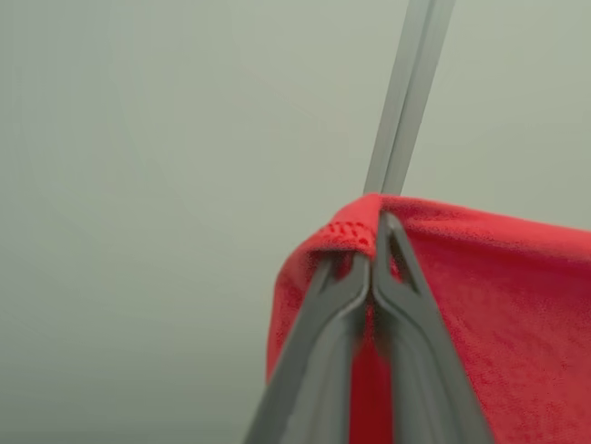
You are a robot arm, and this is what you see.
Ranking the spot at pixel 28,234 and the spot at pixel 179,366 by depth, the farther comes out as the spot at pixel 179,366.
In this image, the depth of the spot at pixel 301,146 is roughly 61.4 cm.
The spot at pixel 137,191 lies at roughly 59.3 cm from the camera.
